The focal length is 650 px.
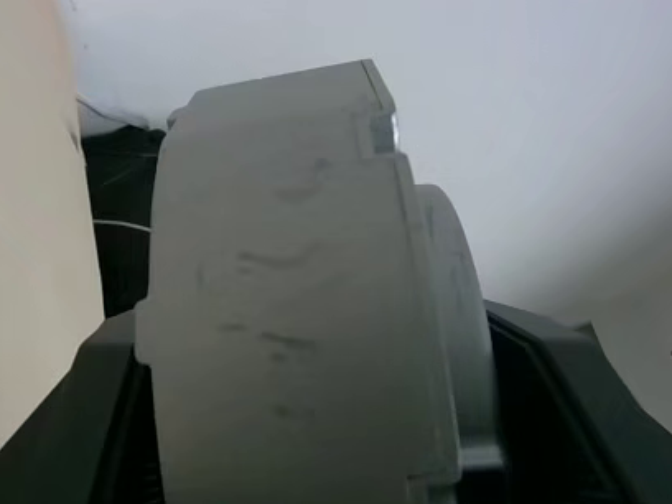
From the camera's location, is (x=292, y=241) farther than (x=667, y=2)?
No

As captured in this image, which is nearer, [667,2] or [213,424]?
[213,424]

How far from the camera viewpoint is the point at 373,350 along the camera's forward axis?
6.5 cm

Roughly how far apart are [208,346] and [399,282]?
2.1 centimetres

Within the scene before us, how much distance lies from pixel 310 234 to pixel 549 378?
0.029 metres

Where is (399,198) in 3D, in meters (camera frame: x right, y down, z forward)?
(0.007, -0.006, 0.075)

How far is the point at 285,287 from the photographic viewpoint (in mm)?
68

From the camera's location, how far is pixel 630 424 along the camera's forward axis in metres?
0.066

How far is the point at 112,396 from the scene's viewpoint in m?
0.065

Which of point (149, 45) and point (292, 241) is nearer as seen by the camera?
point (292, 241)

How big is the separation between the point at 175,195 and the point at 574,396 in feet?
0.162

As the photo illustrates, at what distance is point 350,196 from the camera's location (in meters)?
0.074

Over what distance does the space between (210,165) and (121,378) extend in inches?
1.11

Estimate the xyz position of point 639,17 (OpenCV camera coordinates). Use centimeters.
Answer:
(41.5, -32.4, 95.1)

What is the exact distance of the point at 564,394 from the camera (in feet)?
0.227

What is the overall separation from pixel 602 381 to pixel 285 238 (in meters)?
0.036

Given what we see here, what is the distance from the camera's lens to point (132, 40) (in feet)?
2.623

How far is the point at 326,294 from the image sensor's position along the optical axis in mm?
67

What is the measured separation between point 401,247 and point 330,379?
0.016 m

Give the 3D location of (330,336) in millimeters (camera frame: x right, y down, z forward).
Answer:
(-1, 8, 65)

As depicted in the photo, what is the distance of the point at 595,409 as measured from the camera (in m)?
0.067
